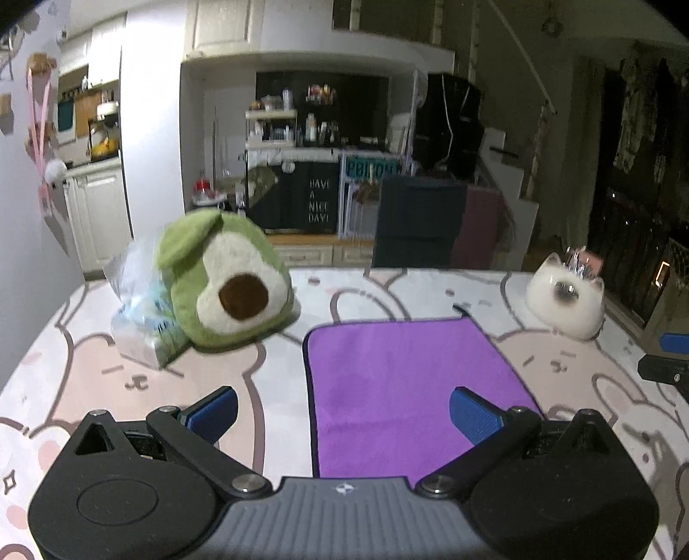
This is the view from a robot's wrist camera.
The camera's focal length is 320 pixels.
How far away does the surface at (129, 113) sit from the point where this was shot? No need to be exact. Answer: Roughly 138 cm
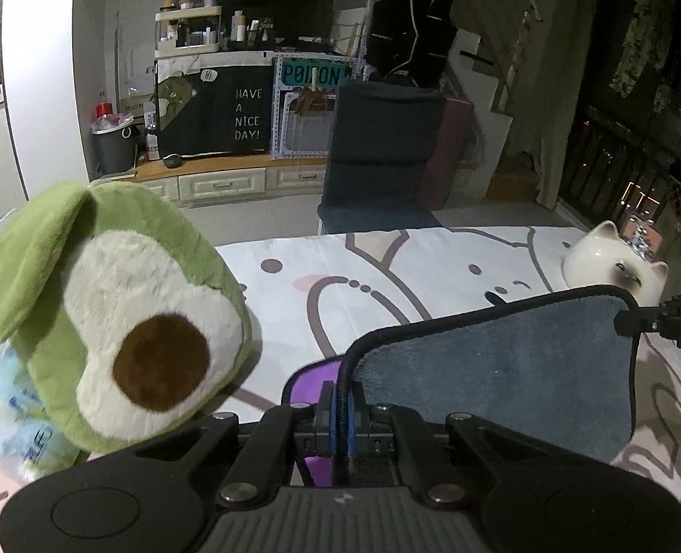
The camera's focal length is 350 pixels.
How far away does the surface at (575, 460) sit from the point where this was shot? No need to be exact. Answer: Roughly 6 cm
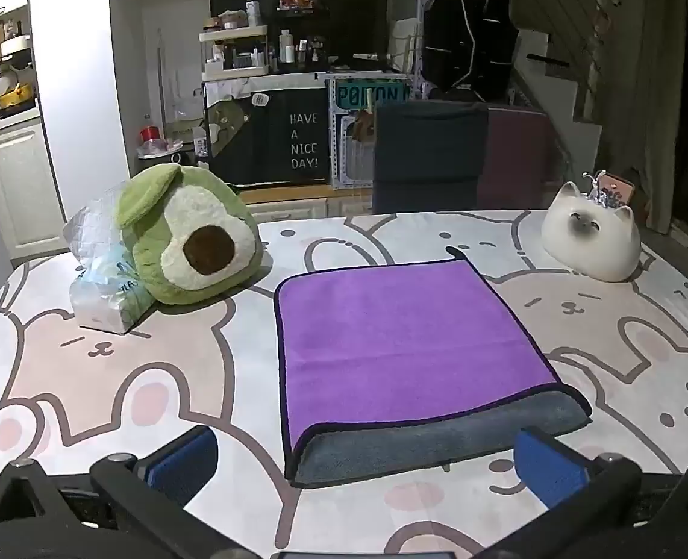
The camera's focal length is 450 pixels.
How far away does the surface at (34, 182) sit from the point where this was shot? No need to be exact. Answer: Roughly 197 cm
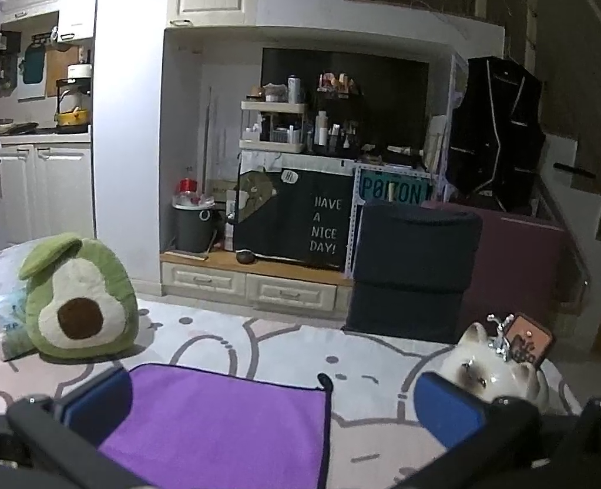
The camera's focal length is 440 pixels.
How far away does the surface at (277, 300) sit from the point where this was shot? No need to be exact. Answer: Roughly 236 cm
